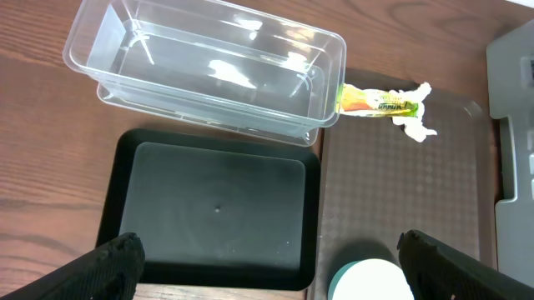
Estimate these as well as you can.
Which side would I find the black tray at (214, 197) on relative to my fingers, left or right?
The answer is left.
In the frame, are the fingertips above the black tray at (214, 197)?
No.
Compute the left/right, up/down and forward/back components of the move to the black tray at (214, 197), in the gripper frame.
Move 3.0 inches left, 6.1 inches down and 9.6 inches forward.
